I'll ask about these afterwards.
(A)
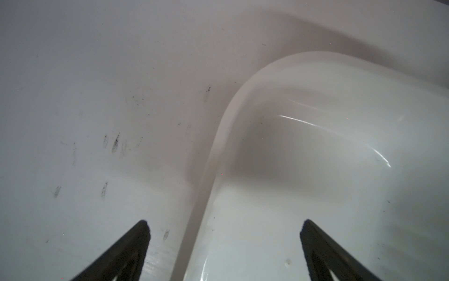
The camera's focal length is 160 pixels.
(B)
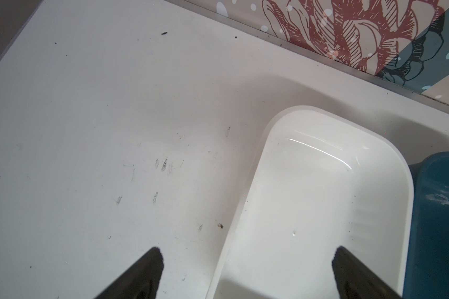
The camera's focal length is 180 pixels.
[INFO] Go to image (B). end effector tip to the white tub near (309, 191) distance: 159mm.
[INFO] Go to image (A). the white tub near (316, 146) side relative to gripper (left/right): Right.
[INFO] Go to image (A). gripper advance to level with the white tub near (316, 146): 51mm.
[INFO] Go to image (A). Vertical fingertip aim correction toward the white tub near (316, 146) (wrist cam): Up.
